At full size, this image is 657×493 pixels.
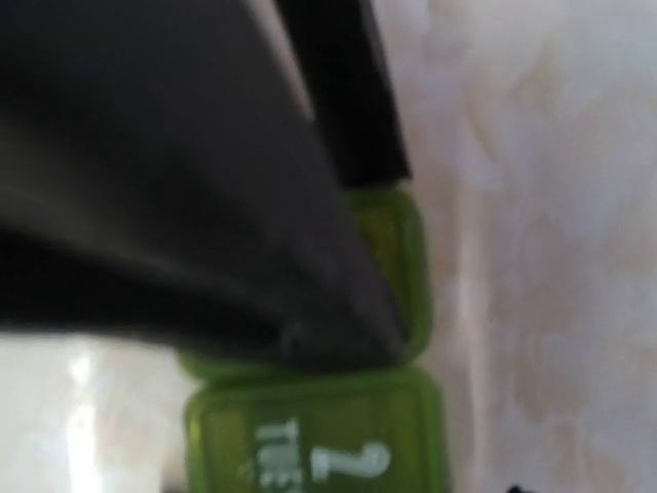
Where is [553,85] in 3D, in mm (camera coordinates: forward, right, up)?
(109, 52, 36)

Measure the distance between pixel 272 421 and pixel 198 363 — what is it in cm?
1.5

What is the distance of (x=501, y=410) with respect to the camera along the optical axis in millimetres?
103

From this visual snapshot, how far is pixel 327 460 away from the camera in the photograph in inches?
3.06

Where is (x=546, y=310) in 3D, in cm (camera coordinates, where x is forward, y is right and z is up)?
(10.5, 4.7, -1.3)

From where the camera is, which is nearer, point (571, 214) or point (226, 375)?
point (226, 375)

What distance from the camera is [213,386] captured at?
8.2cm

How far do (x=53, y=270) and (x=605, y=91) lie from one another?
117 mm

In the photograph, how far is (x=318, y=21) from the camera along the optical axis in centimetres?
6.4

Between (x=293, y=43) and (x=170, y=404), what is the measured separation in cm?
7.2

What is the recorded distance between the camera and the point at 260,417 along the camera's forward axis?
79 mm

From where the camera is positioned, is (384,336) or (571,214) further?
(571,214)

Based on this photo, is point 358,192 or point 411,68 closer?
point 358,192

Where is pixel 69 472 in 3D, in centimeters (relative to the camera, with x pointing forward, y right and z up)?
(9.7, -5.3, -4.7)

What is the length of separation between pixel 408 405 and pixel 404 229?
1.06 inches

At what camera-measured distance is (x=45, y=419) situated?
97mm

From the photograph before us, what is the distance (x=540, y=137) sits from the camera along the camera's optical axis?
108mm

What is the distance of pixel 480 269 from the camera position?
0.345 ft

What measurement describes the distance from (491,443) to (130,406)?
7.4 centimetres

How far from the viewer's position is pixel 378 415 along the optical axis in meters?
0.078

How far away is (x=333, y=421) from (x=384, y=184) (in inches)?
1.55
